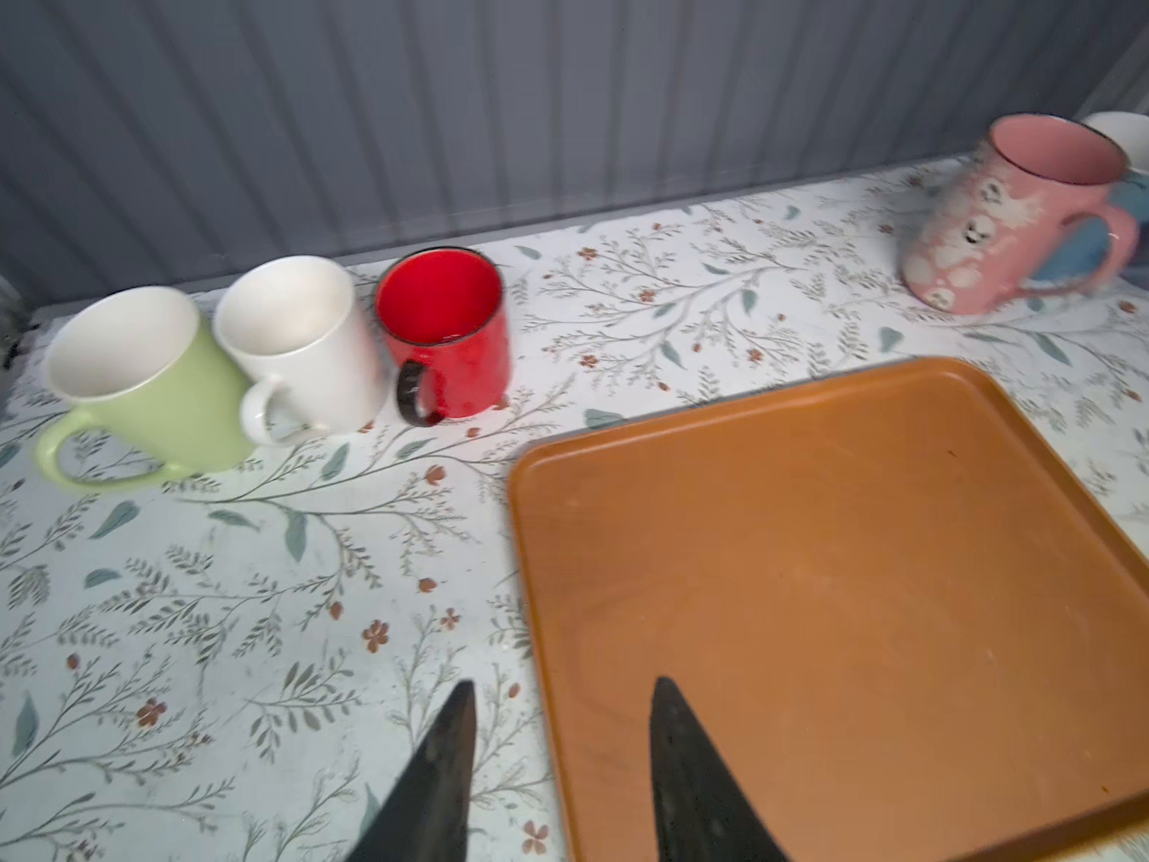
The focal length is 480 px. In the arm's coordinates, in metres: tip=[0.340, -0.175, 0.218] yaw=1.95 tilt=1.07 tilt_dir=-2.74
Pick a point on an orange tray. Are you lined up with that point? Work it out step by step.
Orange tray: at (955, 684)
Spot straight below the gripper: (567, 759)
Gap right in the image ≈ 0.221 m
Gap up in the image ≈ 0.031 m
Image right, in the arm's axes = (cos(yaw), sin(yaw)) = (cos(1.95), sin(1.95)) = (-0.370, 0.929)
Image up, in the arm's axes = (-sin(yaw), cos(yaw)) = (-0.929, -0.370)
Move = gap right × image right + gap up × image up = 0.221 × (-0.370, 0.929) + 0.031 × (-0.929, -0.370) = (-0.111, 0.194) m
New position = tip + move = (0.340, -0.175) + (-0.111, 0.194) = (0.229, 0.019) m
Length of the move = √((-0.111)² + 0.194²) = 0.224 m
Lined up (within 0.02 m)? 0.224 ≥ 0.02, so no
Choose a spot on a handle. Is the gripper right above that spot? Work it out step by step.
Handle: at (413, 372)
Spot straight below the gripper: (567, 759)
Gap right in the image ≈ -0.091 m
Gap up in the image ≈ 0.186 m
Image right, in the arm's axes = (cos(yaw), sin(yaw)) = (cos(1.95), sin(1.95)) = (-0.370, 0.929)
Image up, in the arm's axes = (-sin(yaw), cos(yaw)) = (-0.929, -0.370)
Move = gap right × image right + gap up × image up = -0.091 × (-0.370, 0.929) + 0.186 × (-0.929, -0.370) = (-0.139, -0.153) m
New position = tip + move = (0.340, -0.175) + (-0.139, -0.153) = (0.201, -0.328) m
Length of the move = √((-0.139)² + (-0.153)²) = 0.207 m
Lined up (within 0.02 m)? 0.207 ≥ 0.02, so no
